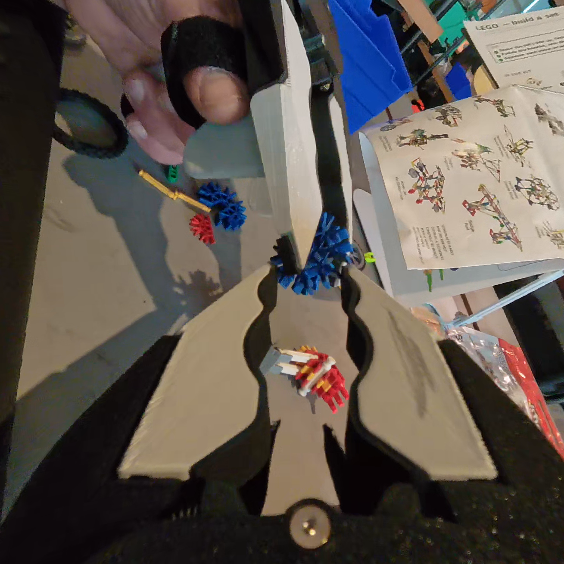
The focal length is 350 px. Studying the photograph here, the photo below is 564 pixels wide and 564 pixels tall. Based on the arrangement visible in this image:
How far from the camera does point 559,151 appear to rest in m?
0.279

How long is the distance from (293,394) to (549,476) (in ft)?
0.587

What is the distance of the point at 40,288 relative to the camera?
0.170 metres

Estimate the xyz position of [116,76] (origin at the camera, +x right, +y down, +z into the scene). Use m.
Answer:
(-0.111, -0.139, 0.262)

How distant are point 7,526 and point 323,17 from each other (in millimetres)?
218

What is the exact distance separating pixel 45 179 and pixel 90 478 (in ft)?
0.570

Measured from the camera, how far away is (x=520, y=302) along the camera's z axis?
51.33 inches

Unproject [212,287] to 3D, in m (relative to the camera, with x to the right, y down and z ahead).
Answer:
(-0.042, 0.005, 0.228)

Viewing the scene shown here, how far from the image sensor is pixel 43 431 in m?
0.144

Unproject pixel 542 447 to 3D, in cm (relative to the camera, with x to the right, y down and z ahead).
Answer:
(5.1, 3.2, 6.0)

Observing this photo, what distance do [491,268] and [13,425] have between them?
12.16 inches

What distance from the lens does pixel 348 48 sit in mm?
383

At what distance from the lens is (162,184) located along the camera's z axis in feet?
0.800

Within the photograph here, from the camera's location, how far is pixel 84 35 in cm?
25.3

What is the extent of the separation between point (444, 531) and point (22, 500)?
6.8 centimetres

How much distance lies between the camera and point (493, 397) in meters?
0.072

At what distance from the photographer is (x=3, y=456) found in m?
0.127
